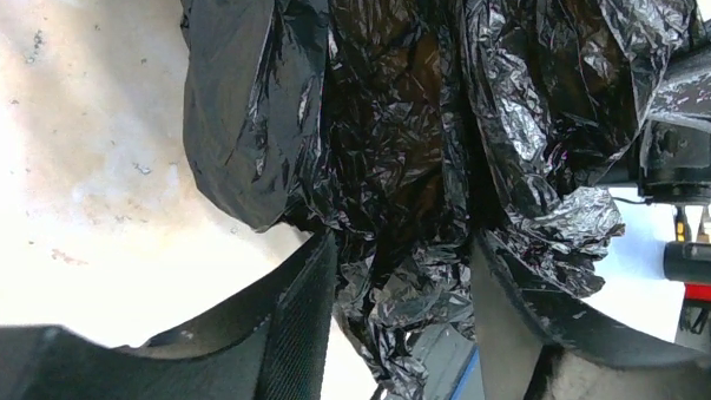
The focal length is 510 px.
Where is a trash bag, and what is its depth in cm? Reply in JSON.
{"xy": [434, 37], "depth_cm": 13.3}
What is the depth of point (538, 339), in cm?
7.5
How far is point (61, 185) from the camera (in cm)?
16.8
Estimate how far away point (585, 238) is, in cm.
15.0
